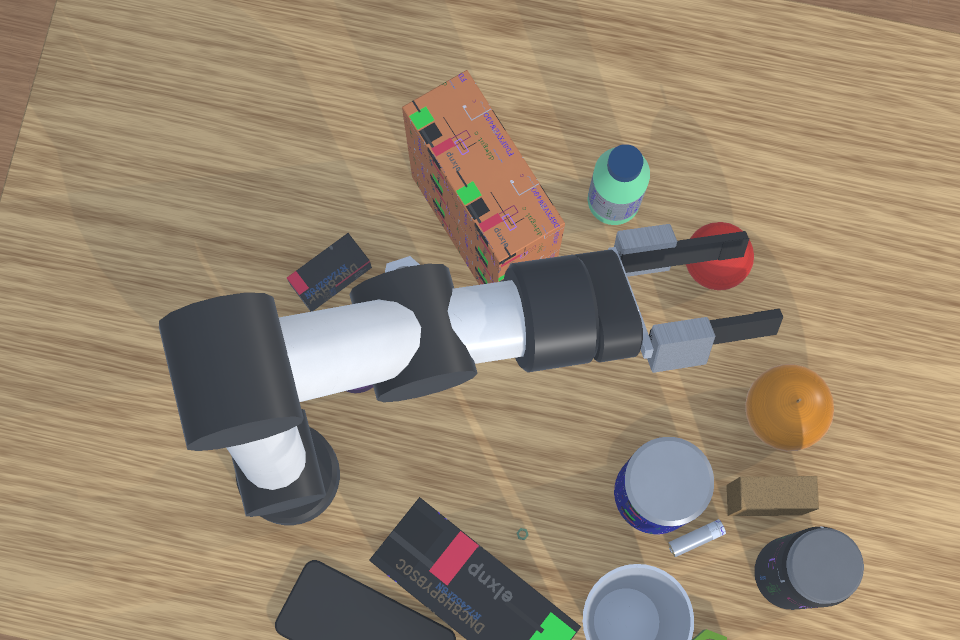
Quick one: depth of the battery at x=696, y=538 (meters)? Number only.
=> 1.35
How far is the can at x=664, y=485 from where the picture was taken (meters)? Number only.
=> 1.26
is the box at x=478, y=181 further away than 0.5 m from cam
=> Yes.
how far is it the battery at x=696, y=538 to the can at x=664, y=485
Report lengths in meters. Number only.
=> 0.11
